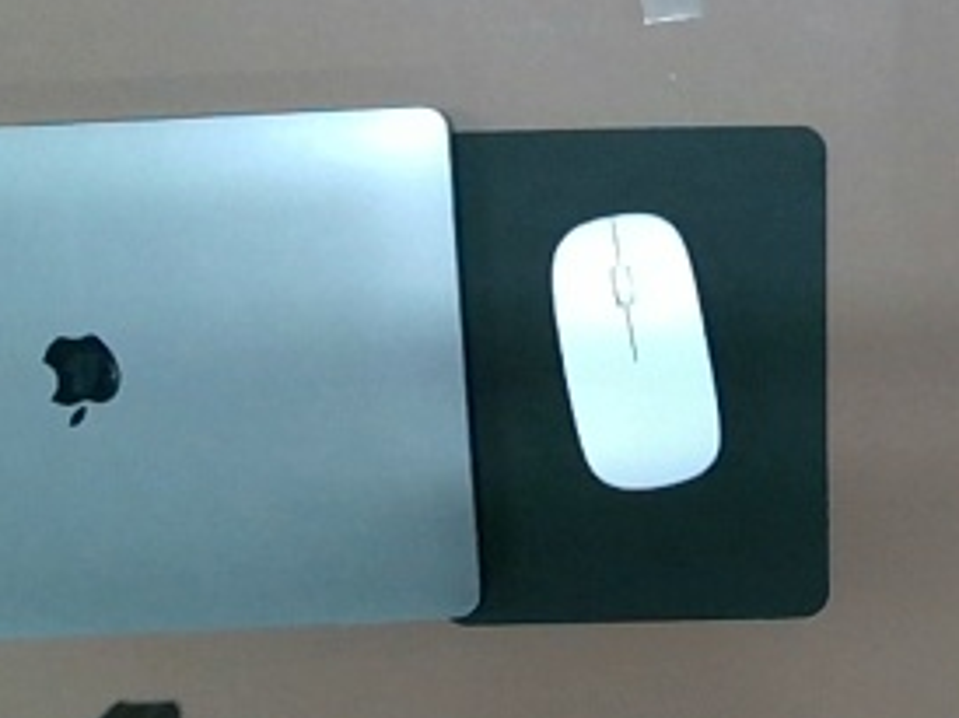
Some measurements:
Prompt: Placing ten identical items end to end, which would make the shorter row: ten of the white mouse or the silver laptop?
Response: the white mouse

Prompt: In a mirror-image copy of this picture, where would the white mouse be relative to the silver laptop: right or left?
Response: left

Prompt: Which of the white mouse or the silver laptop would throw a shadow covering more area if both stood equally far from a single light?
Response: the silver laptop

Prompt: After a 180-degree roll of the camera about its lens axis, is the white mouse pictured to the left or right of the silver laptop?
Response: left

